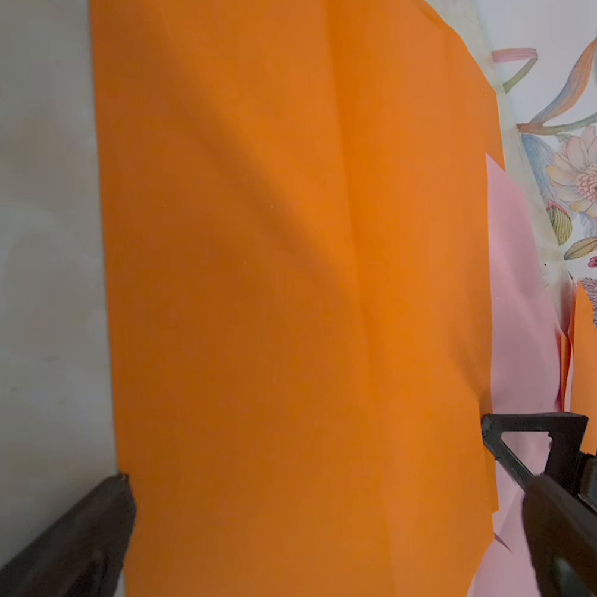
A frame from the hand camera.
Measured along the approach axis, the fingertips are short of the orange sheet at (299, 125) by 107 mm.
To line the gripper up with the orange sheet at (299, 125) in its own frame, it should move 11 mm to the left and 65 mm up.
